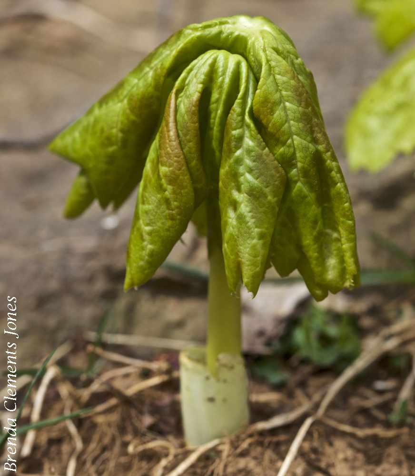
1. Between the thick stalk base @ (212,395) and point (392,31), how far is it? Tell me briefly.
The distance of point (392,31) from the thick stalk base @ (212,395) is about 14 cm.
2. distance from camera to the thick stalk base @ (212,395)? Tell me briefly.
The estimated depth of the thick stalk base @ (212,395) from the camera is 17 cm.
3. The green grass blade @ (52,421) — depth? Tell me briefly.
The range from the camera to the green grass blade @ (52,421) is 17 cm.
